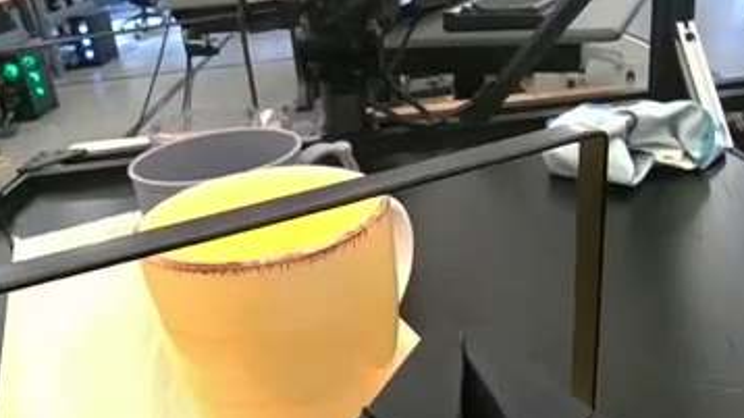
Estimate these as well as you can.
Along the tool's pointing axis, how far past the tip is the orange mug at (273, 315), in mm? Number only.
89
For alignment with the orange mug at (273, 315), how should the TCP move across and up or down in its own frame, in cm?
left 4.8, down 3.4
